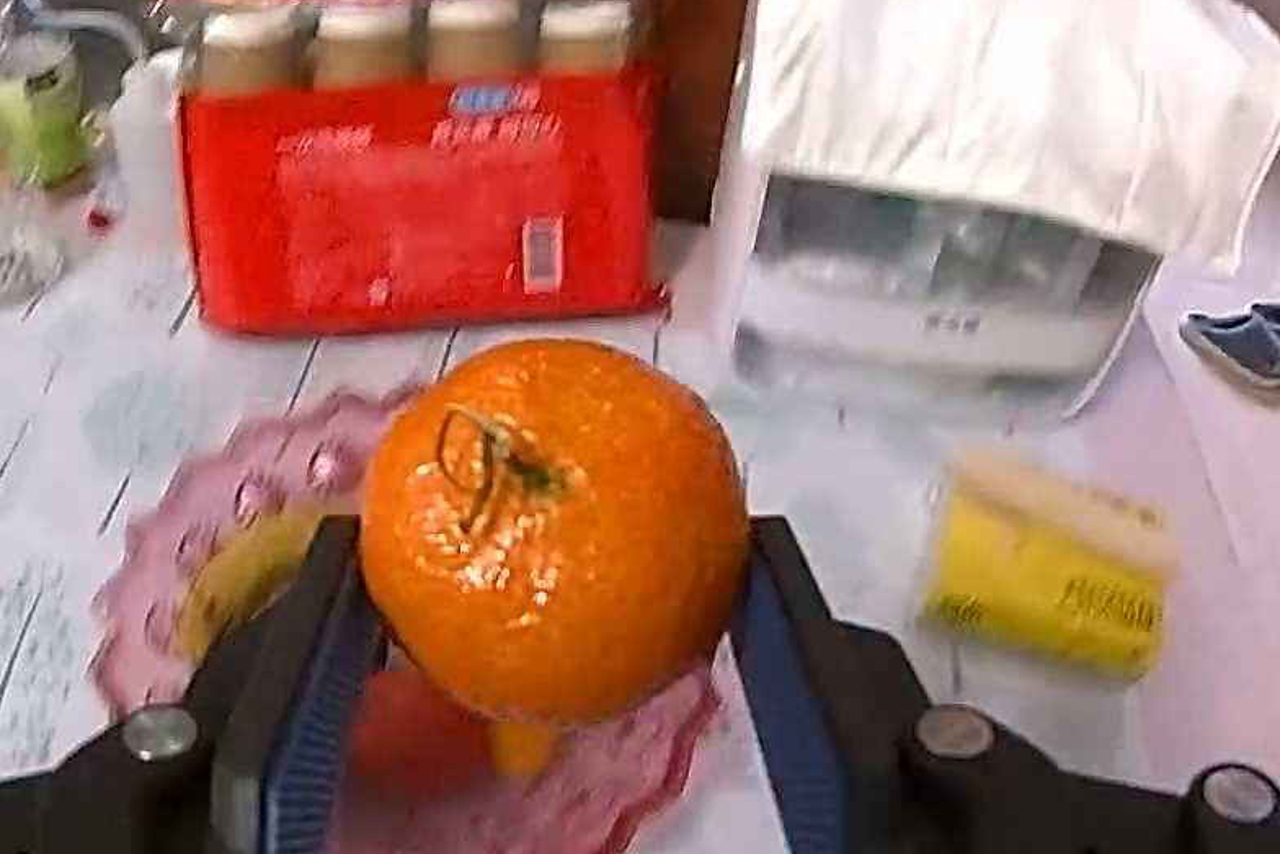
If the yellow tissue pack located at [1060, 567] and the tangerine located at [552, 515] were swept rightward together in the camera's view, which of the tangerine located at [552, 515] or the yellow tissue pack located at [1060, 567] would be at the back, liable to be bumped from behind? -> The tangerine.
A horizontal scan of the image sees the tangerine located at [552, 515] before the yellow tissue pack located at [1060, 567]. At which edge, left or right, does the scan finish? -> Right.
